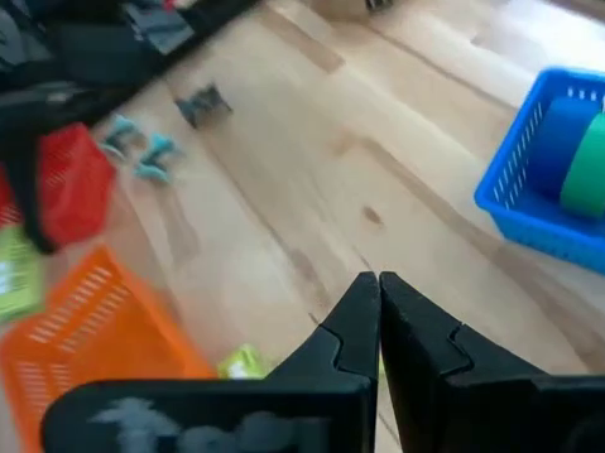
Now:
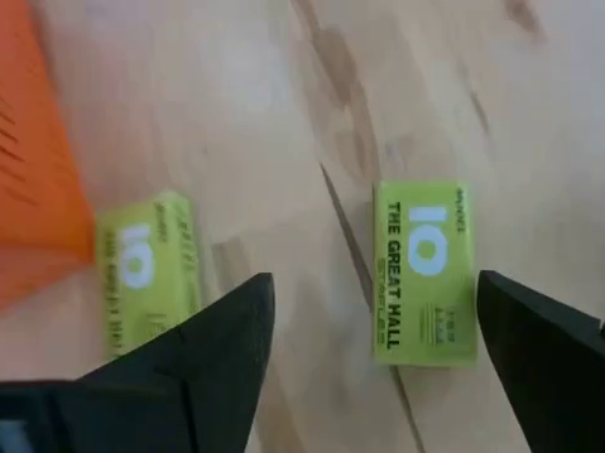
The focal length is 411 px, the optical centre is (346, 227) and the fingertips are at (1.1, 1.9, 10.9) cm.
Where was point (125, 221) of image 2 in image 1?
[230, 363]
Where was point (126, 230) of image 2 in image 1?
[232, 367]
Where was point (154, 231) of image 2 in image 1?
[244, 363]
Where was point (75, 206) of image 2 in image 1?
[201, 363]
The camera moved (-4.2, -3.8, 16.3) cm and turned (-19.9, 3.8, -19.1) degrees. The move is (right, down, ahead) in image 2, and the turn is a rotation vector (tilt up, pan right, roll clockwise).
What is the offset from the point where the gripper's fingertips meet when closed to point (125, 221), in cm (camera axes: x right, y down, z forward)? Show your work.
Same point in image 1: (230, 363)
Lens distortion: small
Corrected for the turn = (230, 363) rotated by (19.9, -3.8, 19.1) degrees = (190, 171)
Parallax in x = 190 - 125 = 65 px
Pixels from centre = 190 - 346 = -156 px
Depth = (focal length × move right - pixels from centre × move ahead) / parallax = (411 × (-4.2) - (-156) × 16.3) / 65 = (-1726.2 - (-2542.8)) / 65 = 816.6 / 65 = 12.6 cm
Right of the camera = (x - centre x) × depth / focal length = (125 - 346) × 12.6 / 411 = -6.8 cm
Down from the camera = (y - centre y) × depth / focal length = (221 - 227) × 12.6 / 411 = -0.2 cm
From the fingertips = (right, down, depth) - fingertips = (-6.8, -0.2, 12.6) - (1.1, 1.9, 10.9) = (-7.9, -2.1, 1.7) cm
If I closed now, would that point be between the fingertips? no
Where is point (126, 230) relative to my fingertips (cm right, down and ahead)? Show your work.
Same point in image 1: (232, 367)
Lens distortion: too large to triangulate
Depth ≈ 12.8 cm
Right of the camera = (x - centre x) × depth / focal length = (126 - 346) × 12.8 / 411 = -6.9 cm
Down from the camera = (y - centre y) × depth / focal length = (230 - 227) × 12.8 / 411 = 0.1 cm
From the fingertips = (right, down, depth) - fingertips = (-6.9, 0.1, 12.8) - (1.1, 1.9, 10.9) = (-8.0, -1.8, 1.9) cm
If I closed now, would that point be between the fingertips? no
